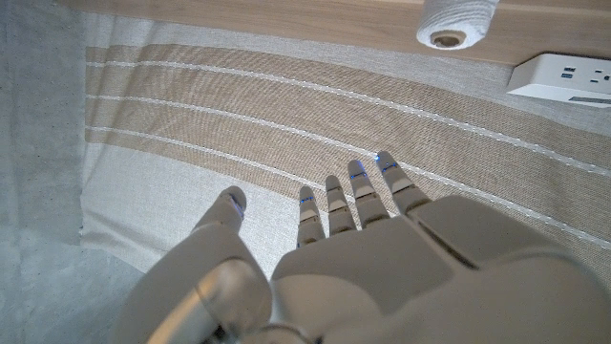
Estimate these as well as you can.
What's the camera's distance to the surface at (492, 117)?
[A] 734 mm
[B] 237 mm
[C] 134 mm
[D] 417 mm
[D]
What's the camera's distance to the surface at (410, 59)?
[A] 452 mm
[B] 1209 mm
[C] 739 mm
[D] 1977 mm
[A]
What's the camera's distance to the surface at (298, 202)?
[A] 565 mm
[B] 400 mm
[A]
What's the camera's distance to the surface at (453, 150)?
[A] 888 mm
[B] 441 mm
[B]
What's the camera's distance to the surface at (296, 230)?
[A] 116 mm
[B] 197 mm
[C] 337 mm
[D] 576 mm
[D]
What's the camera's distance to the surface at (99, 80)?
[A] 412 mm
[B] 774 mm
[B]
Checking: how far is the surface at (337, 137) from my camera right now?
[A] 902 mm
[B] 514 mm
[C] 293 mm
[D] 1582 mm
[B]
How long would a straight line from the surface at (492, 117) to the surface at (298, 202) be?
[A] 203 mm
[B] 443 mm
[B]
